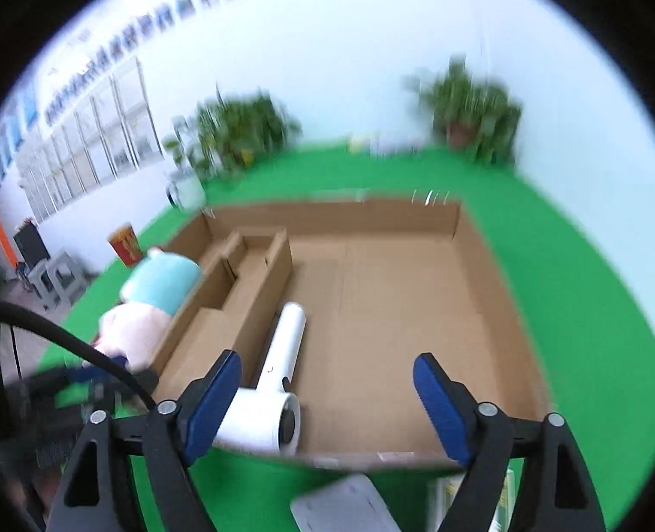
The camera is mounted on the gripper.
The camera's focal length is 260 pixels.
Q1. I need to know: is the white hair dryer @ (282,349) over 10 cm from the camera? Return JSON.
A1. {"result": true}

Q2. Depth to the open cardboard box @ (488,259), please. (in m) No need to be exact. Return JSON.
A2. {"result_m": 0.27}

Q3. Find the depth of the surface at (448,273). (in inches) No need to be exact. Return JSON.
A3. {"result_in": 14}

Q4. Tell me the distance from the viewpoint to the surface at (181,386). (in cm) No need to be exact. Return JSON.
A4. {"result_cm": 20}

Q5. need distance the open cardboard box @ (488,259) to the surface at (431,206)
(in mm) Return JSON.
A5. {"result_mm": 152}

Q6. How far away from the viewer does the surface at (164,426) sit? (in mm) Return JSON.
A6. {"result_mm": 50}

